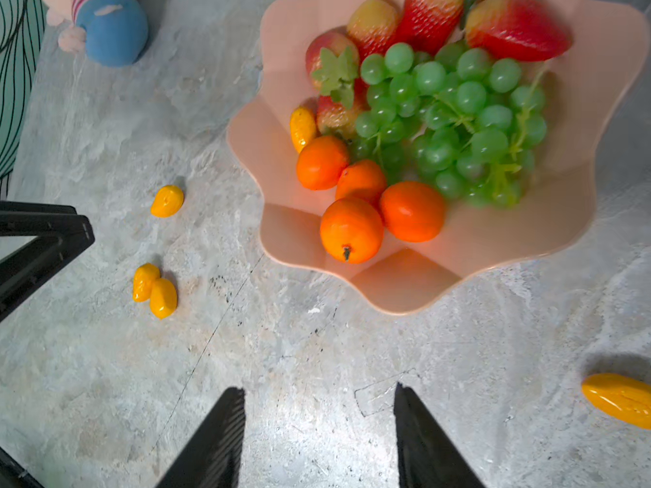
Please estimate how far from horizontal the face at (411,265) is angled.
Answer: Approx. 50 degrees.
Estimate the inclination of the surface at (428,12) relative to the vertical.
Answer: Approx. 44 degrees.
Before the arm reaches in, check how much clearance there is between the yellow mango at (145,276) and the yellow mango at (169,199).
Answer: Approx. 0.050 meters.
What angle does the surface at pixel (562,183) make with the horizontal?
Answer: Approx. 46 degrees.
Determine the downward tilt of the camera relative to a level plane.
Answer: Approx. 67 degrees.
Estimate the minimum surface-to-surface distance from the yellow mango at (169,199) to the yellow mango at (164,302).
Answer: Approx. 0.065 meters.
